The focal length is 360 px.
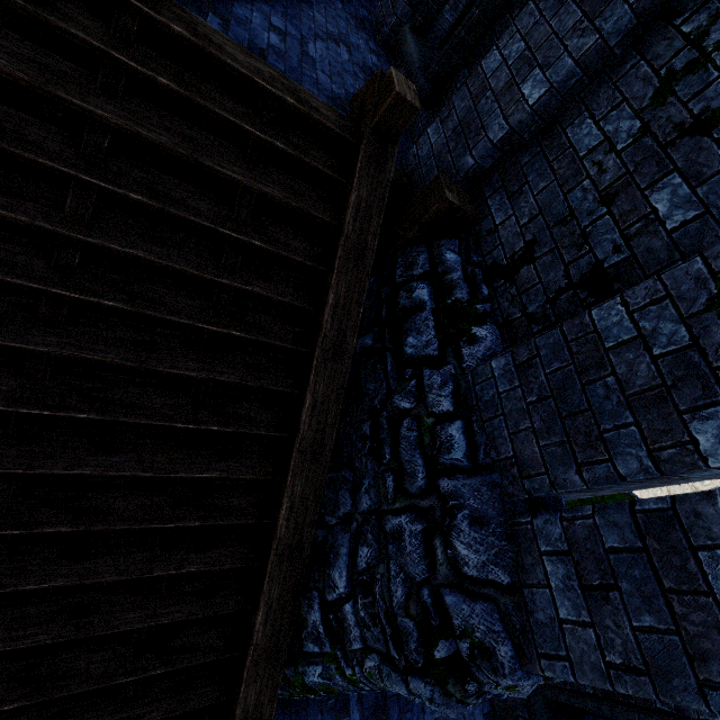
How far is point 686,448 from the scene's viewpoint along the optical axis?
1709 millimetres

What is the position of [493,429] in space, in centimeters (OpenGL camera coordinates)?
(96, -50, -259)

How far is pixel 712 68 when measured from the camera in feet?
7.13

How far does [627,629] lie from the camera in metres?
1.76

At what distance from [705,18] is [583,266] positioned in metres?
1.61

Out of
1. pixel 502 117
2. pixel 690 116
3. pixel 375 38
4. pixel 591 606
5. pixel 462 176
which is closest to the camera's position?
pixel 591 606

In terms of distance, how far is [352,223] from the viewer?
3217mm

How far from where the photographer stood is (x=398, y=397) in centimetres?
310

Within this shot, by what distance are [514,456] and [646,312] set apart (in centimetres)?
114

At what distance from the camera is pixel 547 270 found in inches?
110

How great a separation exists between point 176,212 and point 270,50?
2.33 meters

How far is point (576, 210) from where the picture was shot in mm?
2703

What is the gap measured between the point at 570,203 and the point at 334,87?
3027mm

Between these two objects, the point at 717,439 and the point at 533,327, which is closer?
the point at 717,439

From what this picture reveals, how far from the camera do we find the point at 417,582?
101 inches

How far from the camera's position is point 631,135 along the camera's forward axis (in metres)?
2.48

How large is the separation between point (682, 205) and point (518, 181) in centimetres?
135

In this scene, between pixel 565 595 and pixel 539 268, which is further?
pixel 539 268

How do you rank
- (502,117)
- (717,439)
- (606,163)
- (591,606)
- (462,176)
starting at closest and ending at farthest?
(717,439)
(591,606)
(606,163)
(502,117)
(462,176)

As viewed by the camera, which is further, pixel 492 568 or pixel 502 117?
pixel 502 117

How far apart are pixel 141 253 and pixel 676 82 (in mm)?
3740

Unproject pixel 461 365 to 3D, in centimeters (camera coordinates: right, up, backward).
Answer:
(83, -4, -295)

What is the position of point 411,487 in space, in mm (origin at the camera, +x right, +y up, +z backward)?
(386, -964, -2717)
